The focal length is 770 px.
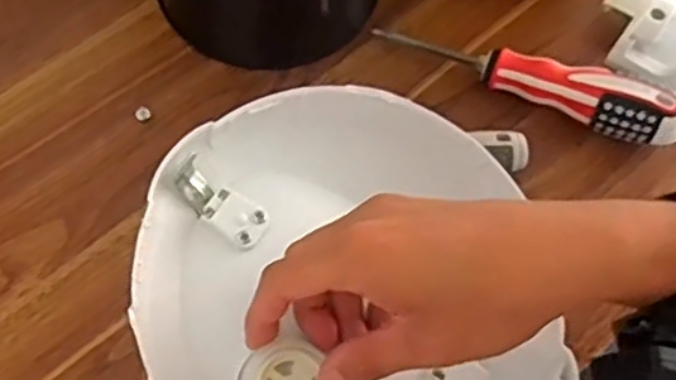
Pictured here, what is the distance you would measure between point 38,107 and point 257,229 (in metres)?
0.181

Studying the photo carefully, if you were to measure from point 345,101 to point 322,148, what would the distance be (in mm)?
27

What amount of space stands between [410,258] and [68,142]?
0.248 m

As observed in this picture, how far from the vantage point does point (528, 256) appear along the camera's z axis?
29.0 centimetres

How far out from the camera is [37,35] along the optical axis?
0.490 meters

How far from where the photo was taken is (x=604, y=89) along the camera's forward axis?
0.447 m

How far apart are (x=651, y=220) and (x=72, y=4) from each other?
0.384m

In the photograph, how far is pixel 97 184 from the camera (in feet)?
1.435

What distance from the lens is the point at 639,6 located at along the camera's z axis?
49.6cm

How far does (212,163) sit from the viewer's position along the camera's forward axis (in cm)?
38.4

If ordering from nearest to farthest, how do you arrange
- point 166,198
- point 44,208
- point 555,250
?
point 555,250
point 166,198
point 44,208

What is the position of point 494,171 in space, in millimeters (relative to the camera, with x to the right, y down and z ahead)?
(80, -10, 406)

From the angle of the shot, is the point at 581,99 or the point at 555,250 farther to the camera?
the point at 581,99

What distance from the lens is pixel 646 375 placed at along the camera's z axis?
28.9 centimetres

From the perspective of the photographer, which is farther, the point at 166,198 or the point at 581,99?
the point at 581,99

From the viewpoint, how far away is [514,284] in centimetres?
29.1

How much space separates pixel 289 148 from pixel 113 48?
15.8 centimetres

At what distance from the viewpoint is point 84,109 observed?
458 mm

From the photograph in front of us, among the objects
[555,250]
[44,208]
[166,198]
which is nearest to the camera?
[555,250]

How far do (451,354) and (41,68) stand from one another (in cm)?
32.2

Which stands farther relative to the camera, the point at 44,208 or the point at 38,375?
the point at 44,208

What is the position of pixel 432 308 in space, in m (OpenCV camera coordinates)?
(0.035, 0.045, 0.297)

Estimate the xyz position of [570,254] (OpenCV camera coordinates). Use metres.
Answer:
(0.083, 0.023, 0.287)
